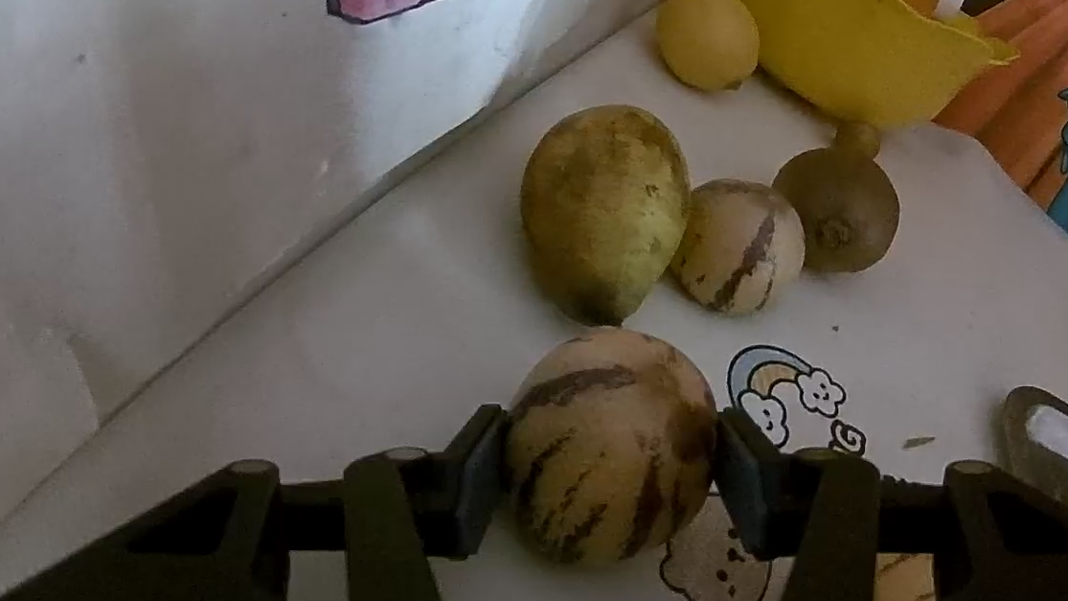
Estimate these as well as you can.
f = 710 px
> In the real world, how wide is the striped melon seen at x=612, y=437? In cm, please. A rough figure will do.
approx. 4 cm
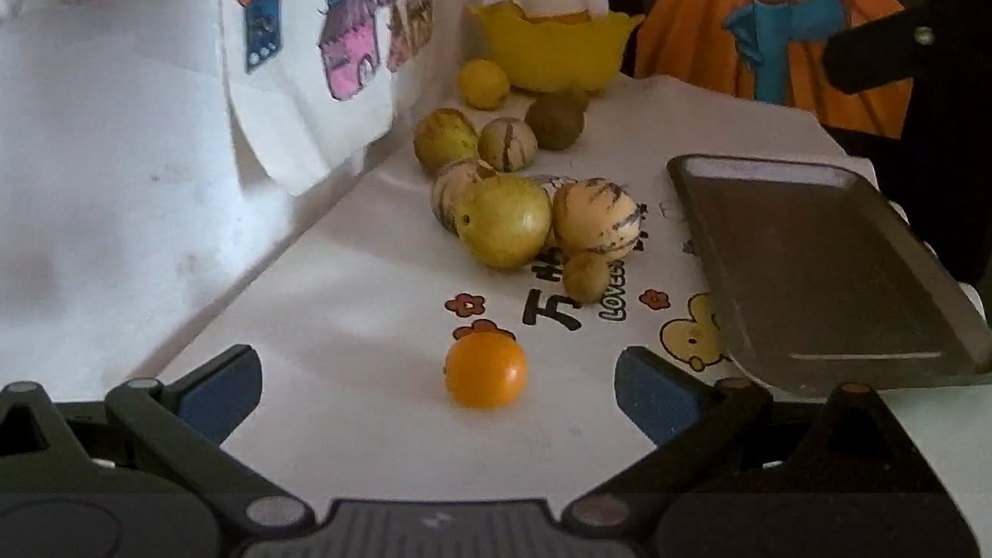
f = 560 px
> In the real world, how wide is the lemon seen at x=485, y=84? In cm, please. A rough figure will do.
approx. 6 cm
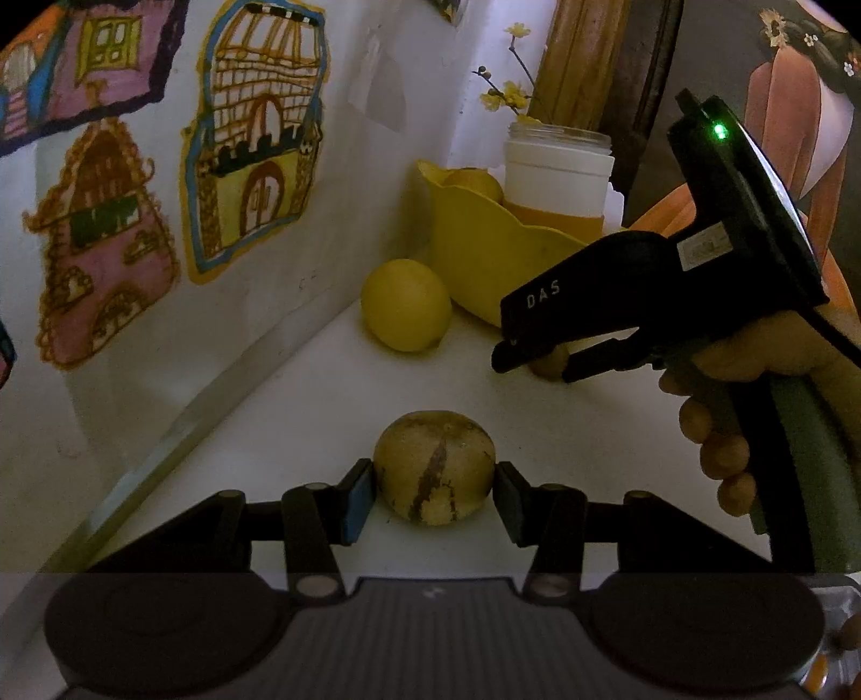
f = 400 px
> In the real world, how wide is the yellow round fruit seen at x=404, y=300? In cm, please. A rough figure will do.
approx. 6 cm
